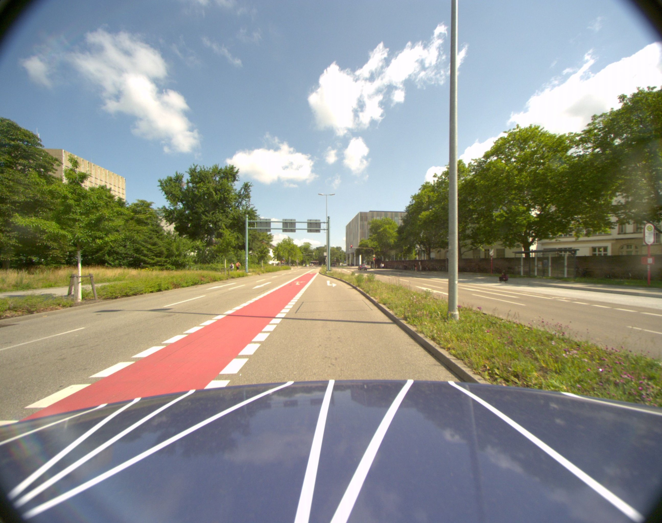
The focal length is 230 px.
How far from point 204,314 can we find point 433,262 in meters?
43.7

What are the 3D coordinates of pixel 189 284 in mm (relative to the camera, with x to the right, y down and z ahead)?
(-9986, 1394, 16262)

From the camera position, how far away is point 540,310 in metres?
8.06

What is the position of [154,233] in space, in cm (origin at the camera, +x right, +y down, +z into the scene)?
(-2186, -374, 2858)

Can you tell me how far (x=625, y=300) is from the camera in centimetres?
1072

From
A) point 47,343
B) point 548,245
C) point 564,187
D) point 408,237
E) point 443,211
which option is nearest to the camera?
point 47,343

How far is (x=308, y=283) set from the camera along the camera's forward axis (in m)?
19.0

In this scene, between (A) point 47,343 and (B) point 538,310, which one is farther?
(B) point 538,310

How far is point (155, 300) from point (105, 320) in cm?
416

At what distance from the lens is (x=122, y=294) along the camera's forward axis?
11566 millimetres

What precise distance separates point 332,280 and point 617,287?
18736mm

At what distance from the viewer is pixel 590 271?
23.6 meters

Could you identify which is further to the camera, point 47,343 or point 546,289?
point 546,289

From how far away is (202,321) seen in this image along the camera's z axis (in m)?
7.21

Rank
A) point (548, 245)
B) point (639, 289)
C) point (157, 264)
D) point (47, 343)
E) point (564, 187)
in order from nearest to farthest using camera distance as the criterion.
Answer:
point (47, 343), point (639, 289), point (564, 187), point (157, 264), point (548, 245)

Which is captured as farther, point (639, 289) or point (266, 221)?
point (266, 221)

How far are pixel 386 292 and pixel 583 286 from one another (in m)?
14.9

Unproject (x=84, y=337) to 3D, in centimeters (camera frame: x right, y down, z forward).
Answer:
(-620, 183, 581)

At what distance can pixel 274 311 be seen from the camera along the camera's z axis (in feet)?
27.5

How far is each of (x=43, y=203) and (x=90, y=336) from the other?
18193 millimetres

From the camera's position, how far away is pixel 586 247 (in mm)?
45068

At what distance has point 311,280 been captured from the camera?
73.1ft

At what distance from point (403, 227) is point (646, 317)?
40.8m
